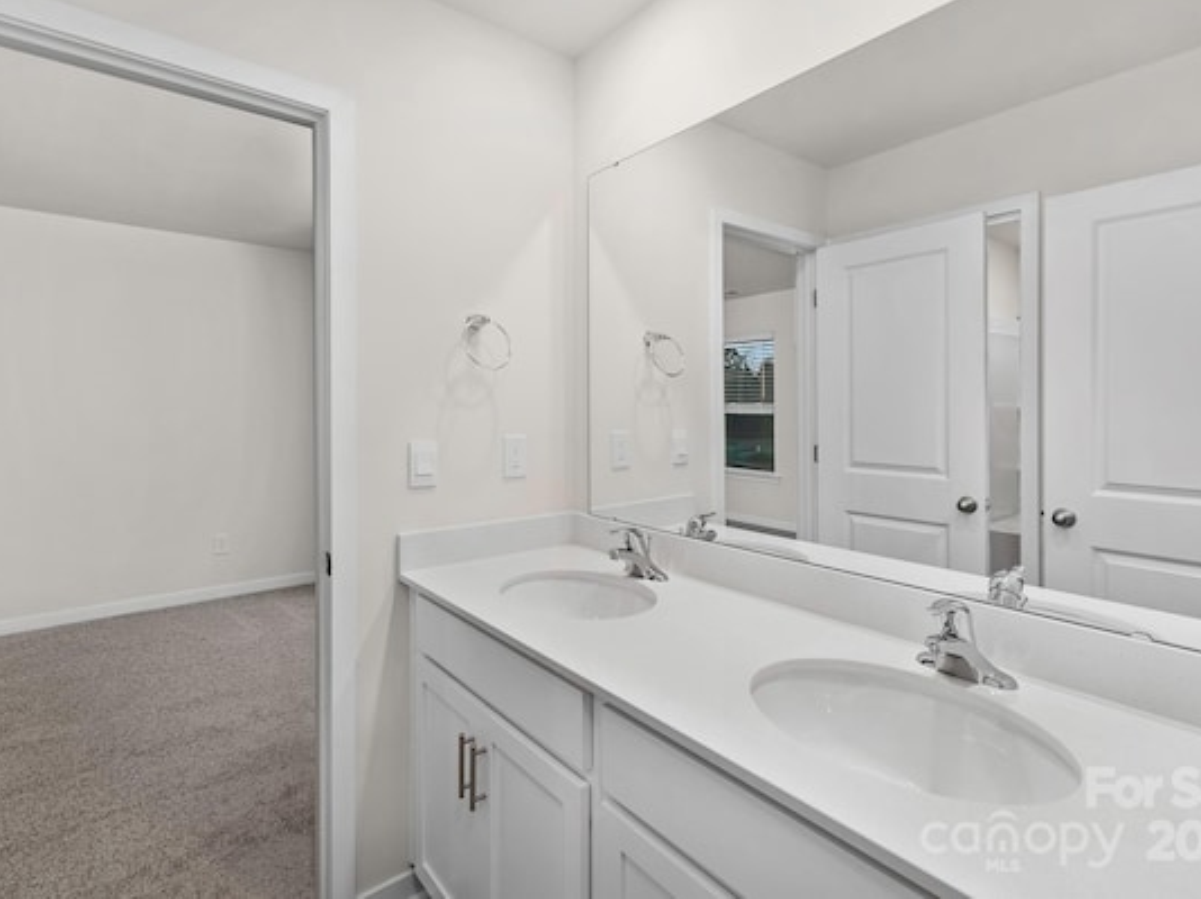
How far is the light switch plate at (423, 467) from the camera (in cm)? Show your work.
Edge pixels: (422, 438), (422, 489)
Real span: about 13.5 cm
Apparent span = 489 - 438 = 51 px
Focal length: about 650 px
Distance from the camera = focal length * real span / apparent span = 650 * 13.5 / 51 = 172.1 cm
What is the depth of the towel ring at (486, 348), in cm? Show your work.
Edge pixels: (487, 315), (487, 370)
Real span: about 15.9 cm
Apparent span = 370 - 315 = 55 px
Distance from the camera = focal length * real span / apparent span = 650 * 15.9 / 55 = 187.9 cm
